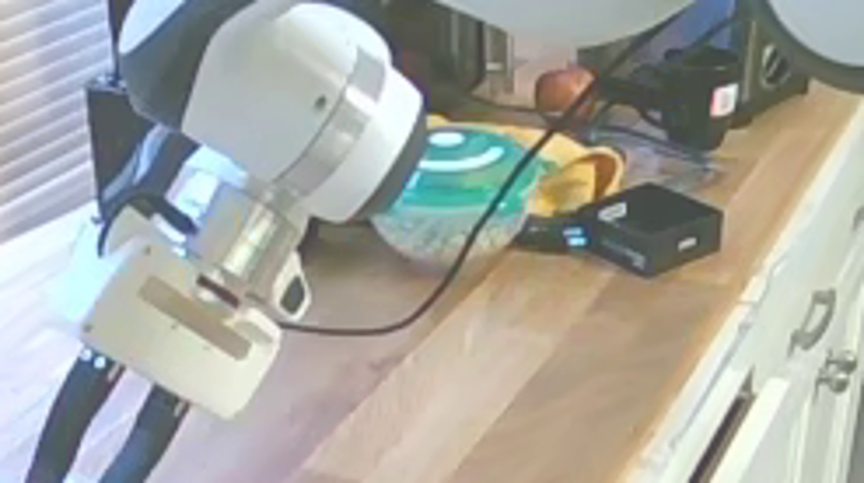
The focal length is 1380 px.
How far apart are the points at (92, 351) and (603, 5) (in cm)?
37.2
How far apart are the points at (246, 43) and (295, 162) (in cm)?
7.2
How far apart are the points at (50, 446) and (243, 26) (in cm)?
28.2
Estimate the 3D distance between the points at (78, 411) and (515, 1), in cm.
36.3
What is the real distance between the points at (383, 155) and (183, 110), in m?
0.11
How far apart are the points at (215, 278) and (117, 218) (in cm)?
8.4
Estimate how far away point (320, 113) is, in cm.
73.4
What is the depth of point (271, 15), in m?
0.68
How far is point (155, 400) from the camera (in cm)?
88.0
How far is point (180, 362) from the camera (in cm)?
84.8
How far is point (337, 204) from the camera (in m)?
0.76
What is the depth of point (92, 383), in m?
0.81
